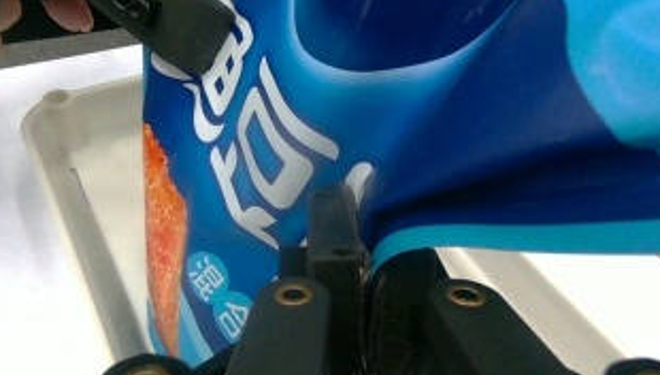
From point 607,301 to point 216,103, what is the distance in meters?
0.27

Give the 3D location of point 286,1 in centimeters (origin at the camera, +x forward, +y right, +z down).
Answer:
(11.6, -1.1, -4.6)

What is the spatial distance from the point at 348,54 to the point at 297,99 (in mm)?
18

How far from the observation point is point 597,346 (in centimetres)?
22.3

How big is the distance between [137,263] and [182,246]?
0.11 meters

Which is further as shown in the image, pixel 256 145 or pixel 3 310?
pixel 3 310

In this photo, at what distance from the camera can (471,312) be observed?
0.226ft

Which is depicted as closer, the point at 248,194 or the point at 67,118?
the point at 248,194

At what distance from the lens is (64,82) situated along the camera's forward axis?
32.4 cm

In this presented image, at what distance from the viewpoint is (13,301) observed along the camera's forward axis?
220 millimetres

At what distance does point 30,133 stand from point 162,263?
146 mm

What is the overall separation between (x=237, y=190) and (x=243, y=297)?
3.1 cm

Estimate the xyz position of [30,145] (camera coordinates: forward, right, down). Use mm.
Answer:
(242, -162, -23)

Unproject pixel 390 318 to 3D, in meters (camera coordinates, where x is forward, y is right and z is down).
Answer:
(0.081, 0.011, 0.023)

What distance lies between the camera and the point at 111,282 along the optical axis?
229mm

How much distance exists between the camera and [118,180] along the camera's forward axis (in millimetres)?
276

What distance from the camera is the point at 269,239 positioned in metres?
0.12

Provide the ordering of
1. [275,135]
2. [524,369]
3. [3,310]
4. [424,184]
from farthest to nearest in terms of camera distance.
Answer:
[3,310]
[275,135]
[424,184]
[524,369]

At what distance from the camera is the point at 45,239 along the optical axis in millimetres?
244

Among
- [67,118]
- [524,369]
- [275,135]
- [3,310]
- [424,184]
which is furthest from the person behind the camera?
[67,118]

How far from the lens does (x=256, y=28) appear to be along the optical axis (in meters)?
0.12

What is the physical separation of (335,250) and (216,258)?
7.0 centimetres

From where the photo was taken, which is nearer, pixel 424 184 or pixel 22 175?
pixel 424 184
